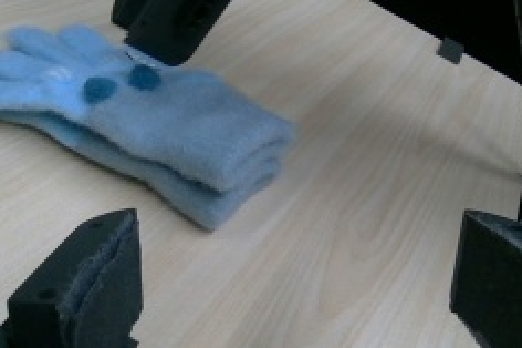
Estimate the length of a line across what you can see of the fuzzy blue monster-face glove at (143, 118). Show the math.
Actual size ≈ 12.7 cm
Edges: (6, 50), (268, 180)
Size in pixels = √((268 − 6)² + (180 − 50)²) = 292 px
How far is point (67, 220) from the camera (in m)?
0.175
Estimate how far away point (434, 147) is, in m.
0.298
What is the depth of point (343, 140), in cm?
27.0
